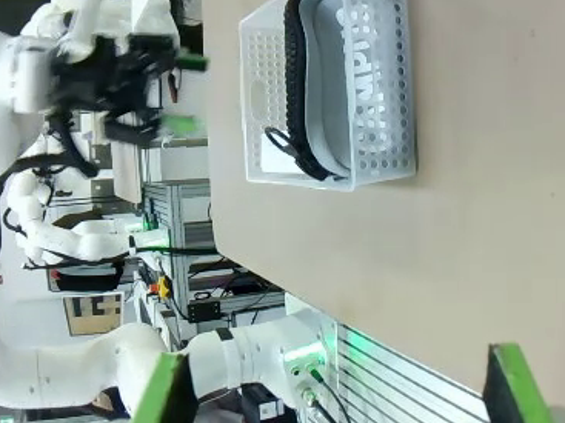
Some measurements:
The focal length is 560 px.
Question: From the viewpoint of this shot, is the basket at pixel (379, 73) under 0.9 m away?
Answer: yes

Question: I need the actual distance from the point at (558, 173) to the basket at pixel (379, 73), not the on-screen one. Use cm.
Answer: 19 cm

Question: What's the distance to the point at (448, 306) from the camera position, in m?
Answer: 0.48 m

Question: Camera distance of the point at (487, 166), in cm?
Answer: 41 cm

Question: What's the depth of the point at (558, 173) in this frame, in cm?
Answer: 35 cm

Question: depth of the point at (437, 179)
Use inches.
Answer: 19 in

